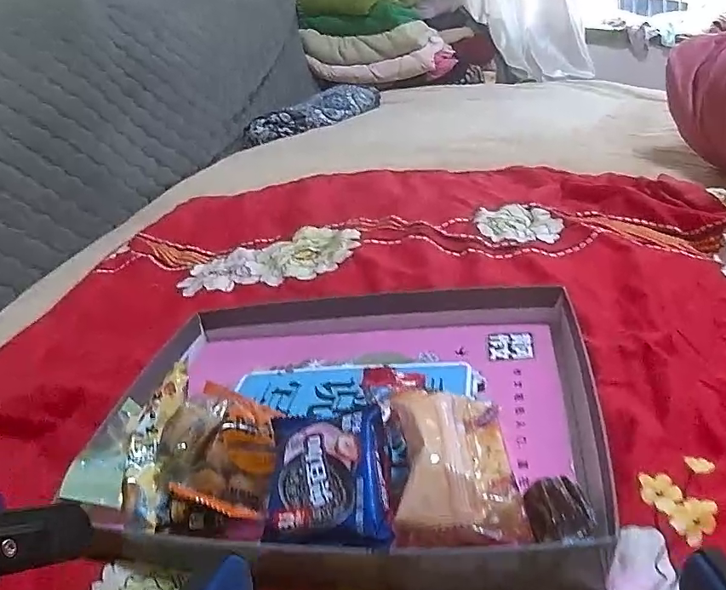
The estimated depth of the dark sweet near [560, 507] from the camera is 0.192 m.
From where the picture was taken, the beige bed near [475, 129] is about 1.018 m away.
The camera sees the spot at [305, 569] at a depth of 0.202 m.
Looking at the spot at [295, 553] and the spot at [76, 162], the one further back is the spot at [76, 162].
Along the camera's viewing axis, the spot at [152, 294] is 0.553 m out.
The depth at the spot at [356, 3] is 1.718 m.
